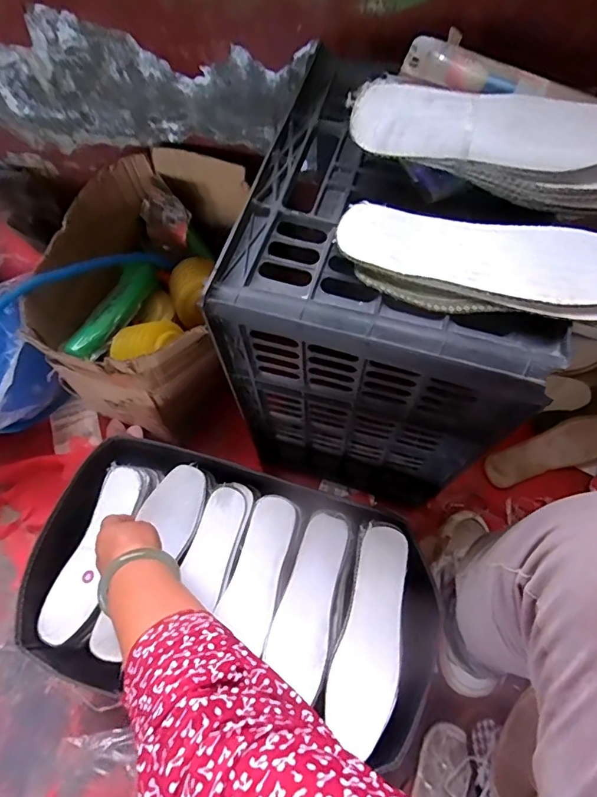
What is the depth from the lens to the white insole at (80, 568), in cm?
58.5
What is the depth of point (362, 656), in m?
0.51
